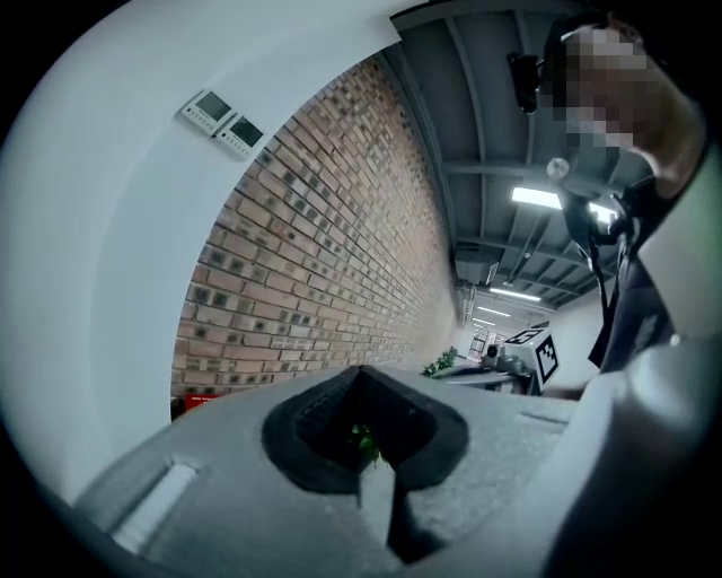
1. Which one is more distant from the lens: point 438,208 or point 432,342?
point 432,342
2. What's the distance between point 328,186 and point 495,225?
about 2.76 metres
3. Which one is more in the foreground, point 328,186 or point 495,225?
point 328,186
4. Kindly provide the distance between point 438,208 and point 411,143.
about 1.06 metres
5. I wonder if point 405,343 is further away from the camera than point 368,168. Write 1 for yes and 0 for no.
1
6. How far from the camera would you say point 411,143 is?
about 1.16 metres
